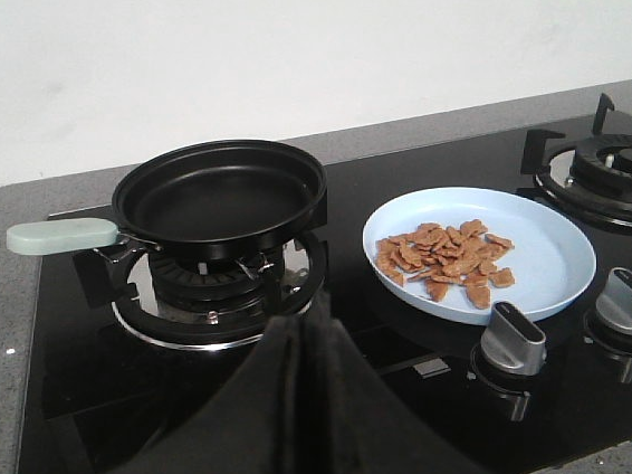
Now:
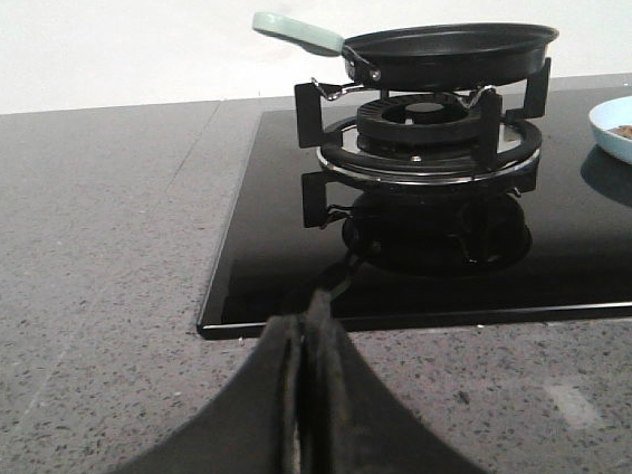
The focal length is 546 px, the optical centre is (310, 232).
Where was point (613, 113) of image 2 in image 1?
[382, 224]
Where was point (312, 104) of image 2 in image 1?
[95, 271]
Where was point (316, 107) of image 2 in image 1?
[101, 272]
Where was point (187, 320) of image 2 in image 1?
out of view
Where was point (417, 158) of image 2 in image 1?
[212, 314]
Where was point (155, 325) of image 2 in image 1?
out of view
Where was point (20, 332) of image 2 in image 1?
out of view
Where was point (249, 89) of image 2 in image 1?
[29, 172]
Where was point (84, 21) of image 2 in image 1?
out of view
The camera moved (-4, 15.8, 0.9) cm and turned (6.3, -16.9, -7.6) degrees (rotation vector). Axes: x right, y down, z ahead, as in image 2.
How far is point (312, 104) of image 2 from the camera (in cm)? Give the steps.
Same point in image 1: (95, 271)
Lens distortion: small
Corrected for the turn = (95, 271) rotated by (-6.3, 16.9, 7.6) degrees = (258, 311)
Disparity in y = 311 − 104 = 207 px
Pixels from centre = 311 − 232 = 79 px
Depth = (focal length × move down − pixels from centre × move ahead) ÷ disparity = (546 × 15.8 − 79 × 0.9) ÷ 207 = (8626.8 − 71.1) ÷ 207 = 8555.7 ÷ 207 = 41.3 cm
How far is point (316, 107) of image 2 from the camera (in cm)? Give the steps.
Same point in image 1: (101, 272)
Lens distortion: small
Corrected for the turn = (101, 272) rotated by (-6.3, 16.9, 7.6) degrees = (263, 312)
Disparity in y = 312 − 107 = 205 px
Pixels from centre = 312 − 232 = 80 px
Depth = (focal length × move down − pixels from centre × move ahead) ÷ disparity = (546 × 15.8 − 80 × 0.9) ÷ 205 = (8626.8 − 72) ÷ 205 = 8554.8 ÷ 205 = 41.7 cm
